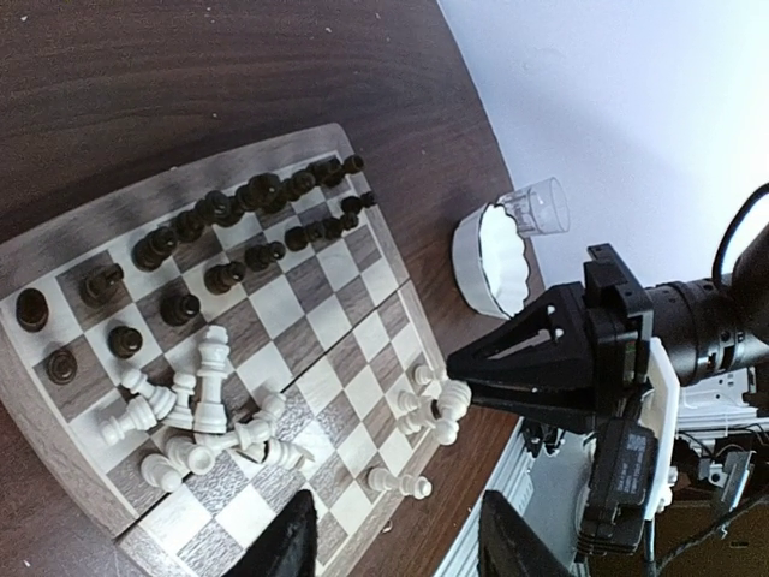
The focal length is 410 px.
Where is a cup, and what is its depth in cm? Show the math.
Position in the image: (537, 207)
Opposite edges: (526, 186), (544, 234)
Size in pixels = sqrt((544 - 526)^2 + (234 - 186)^2) = 51 px
Real size: about 7.2 cm
Distance from the camera = focal length * real size / size in pixels = 410 * 7.2 / 51 = 57.9 cm
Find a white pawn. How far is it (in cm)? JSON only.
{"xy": [137, 417], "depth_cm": 15.2}
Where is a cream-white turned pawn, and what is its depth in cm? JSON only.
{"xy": [159, 471], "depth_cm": 15.4}
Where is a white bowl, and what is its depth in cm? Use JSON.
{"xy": [502, 271], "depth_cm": 52.6}
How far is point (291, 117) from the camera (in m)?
0.295
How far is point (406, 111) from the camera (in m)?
0.424
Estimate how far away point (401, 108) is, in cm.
41.7
